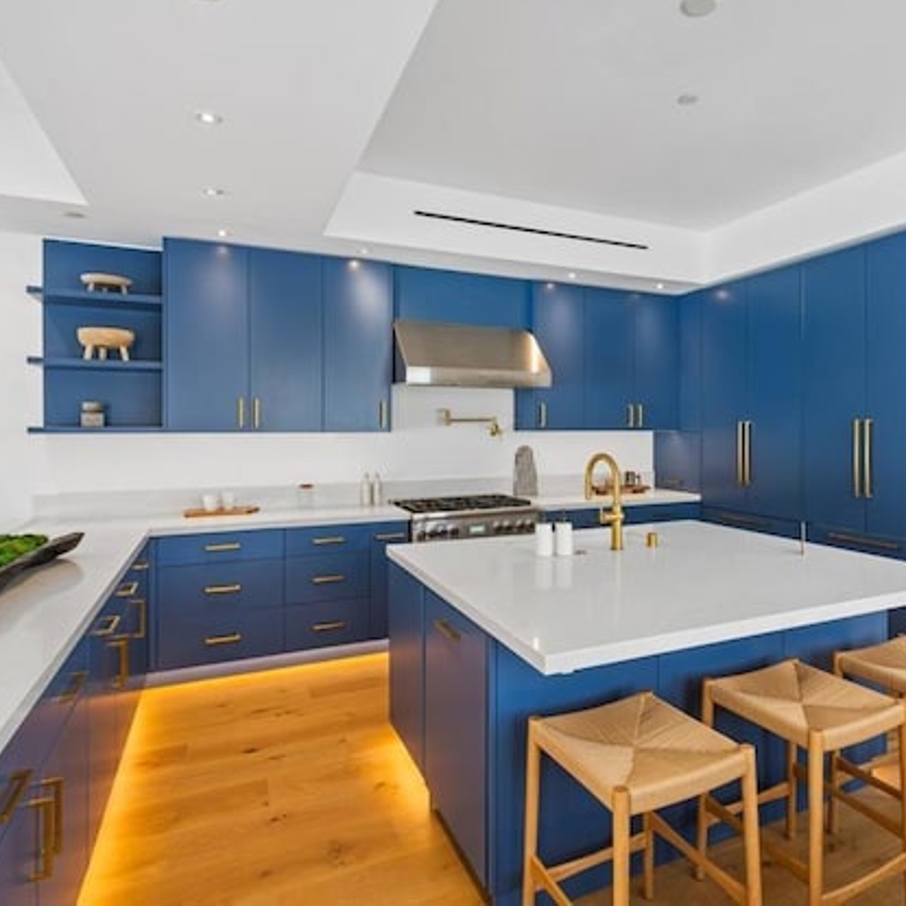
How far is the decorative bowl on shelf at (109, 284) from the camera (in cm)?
359.8
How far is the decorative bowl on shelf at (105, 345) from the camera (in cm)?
357.5
